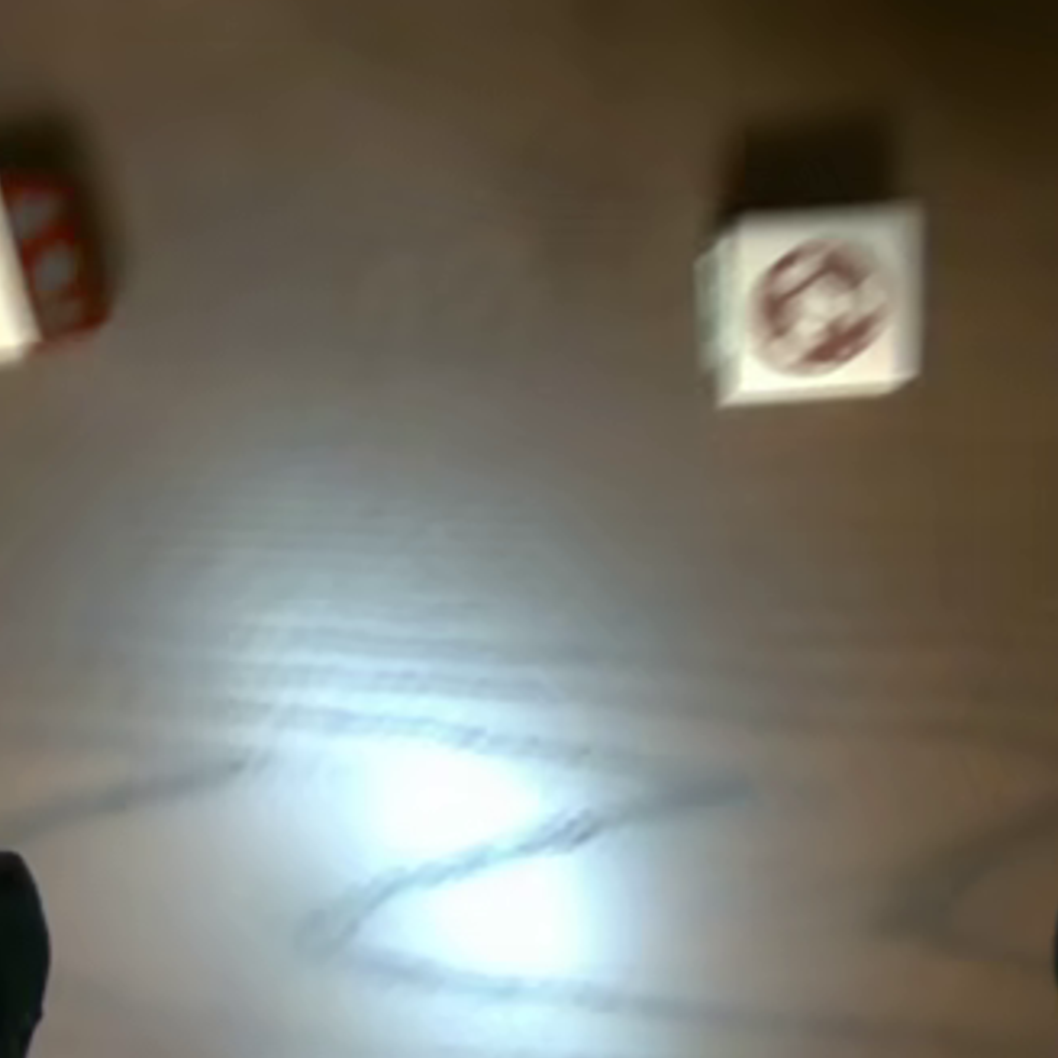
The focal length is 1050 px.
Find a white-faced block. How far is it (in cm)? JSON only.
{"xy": [814, 298], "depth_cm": 17.4}
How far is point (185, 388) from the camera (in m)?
0.212
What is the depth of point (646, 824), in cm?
23.5
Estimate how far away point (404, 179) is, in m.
0.200
